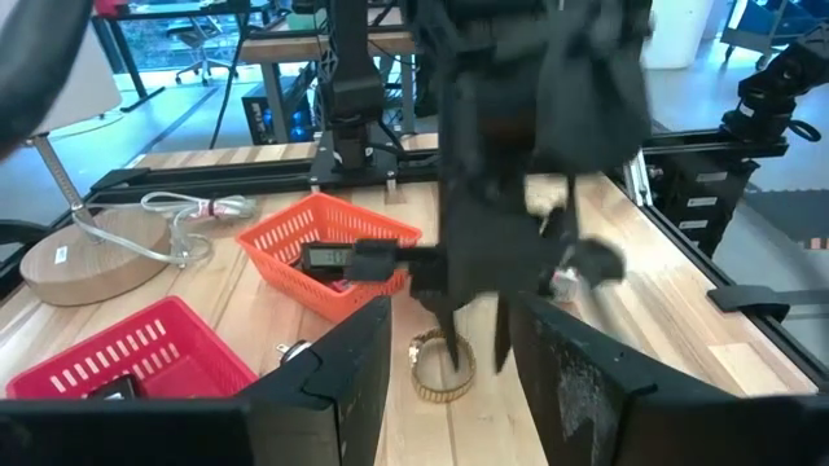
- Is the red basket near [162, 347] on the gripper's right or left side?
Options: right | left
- left
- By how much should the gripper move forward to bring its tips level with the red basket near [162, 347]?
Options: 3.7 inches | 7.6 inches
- 7.6 inches
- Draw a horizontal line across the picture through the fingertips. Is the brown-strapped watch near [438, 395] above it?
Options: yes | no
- no
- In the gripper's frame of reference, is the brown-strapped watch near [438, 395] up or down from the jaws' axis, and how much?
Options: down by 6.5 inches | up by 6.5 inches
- down by 6.5 inches
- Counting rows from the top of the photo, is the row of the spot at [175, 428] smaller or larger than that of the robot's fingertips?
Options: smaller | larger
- larger
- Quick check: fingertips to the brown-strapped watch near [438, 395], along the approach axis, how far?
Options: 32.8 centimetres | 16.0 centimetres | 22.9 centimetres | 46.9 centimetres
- 16.0 centimetres
